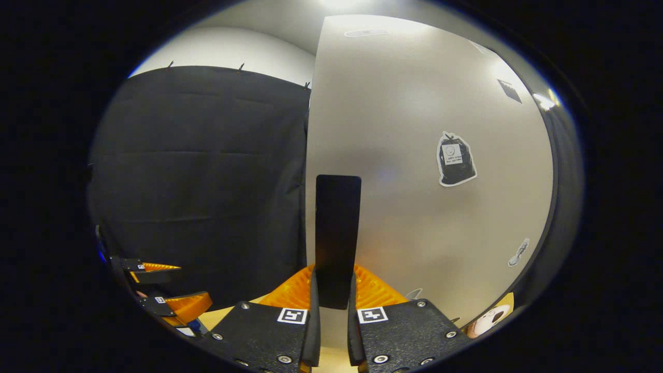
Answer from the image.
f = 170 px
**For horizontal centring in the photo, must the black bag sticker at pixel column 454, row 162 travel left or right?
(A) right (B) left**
B

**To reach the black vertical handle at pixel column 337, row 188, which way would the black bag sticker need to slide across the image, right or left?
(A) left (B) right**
A

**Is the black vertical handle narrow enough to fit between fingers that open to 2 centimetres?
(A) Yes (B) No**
B

